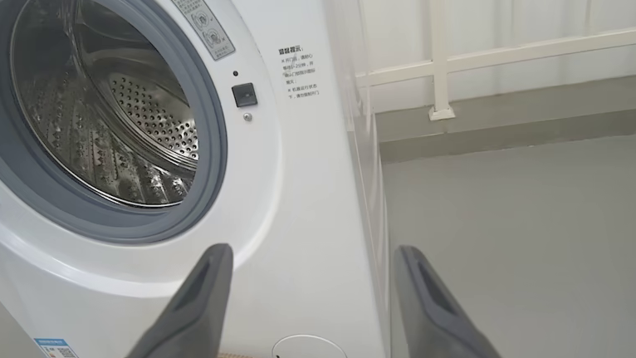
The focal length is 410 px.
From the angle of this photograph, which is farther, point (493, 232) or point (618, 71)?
point (618, 71)

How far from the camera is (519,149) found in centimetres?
104.3

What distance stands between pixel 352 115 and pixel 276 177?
0.102 m

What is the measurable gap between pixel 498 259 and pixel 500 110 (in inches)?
19.49

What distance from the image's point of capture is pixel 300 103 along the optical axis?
365 millimetres

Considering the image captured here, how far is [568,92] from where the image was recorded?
43.29 inches

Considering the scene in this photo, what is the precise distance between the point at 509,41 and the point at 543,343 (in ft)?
2.498

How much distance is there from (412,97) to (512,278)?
598 mm

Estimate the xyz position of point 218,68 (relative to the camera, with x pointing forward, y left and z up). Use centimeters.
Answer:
(37.7, 9.2, 10.2)

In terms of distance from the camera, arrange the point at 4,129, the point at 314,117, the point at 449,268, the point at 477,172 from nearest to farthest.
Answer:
the point at 314,117 → the point at 4,129 → the point at 449,268 → the point at 477,172

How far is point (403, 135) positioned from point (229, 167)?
2.326 feet

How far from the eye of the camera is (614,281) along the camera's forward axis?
2.151 feet

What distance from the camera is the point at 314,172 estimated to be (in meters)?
0.399

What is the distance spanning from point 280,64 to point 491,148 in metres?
0.847

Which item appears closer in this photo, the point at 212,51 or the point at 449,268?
the point at 212,51

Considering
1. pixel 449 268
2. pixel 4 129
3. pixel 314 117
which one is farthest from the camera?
pixel 449 268

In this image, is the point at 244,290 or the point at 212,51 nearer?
the point at 212,51

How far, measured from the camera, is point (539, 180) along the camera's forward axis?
934 millimetres

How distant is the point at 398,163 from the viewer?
108.6 centimetres

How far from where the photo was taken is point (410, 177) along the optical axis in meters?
1.052

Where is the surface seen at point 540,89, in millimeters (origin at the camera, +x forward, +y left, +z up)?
(1145, -611, 245)

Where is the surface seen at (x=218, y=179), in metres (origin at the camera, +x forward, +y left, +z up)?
(0.446, 0.109, -0.002)

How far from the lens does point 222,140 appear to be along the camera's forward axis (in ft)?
1.379
